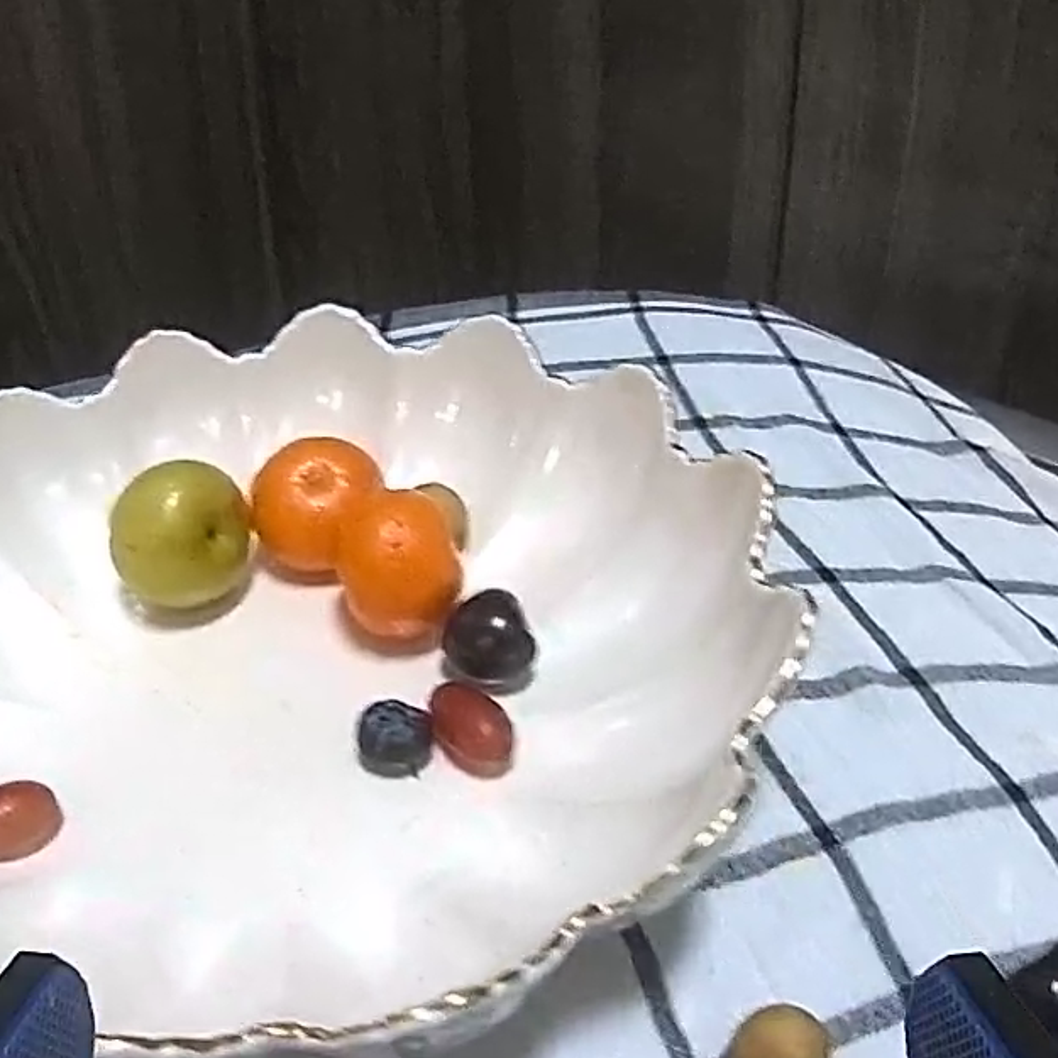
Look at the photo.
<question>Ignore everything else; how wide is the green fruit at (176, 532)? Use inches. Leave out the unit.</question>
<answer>1.8</answer>
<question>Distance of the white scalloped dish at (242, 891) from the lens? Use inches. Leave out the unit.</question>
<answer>10.1</answer>
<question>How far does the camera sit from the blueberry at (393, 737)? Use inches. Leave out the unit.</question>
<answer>10.9</answer>
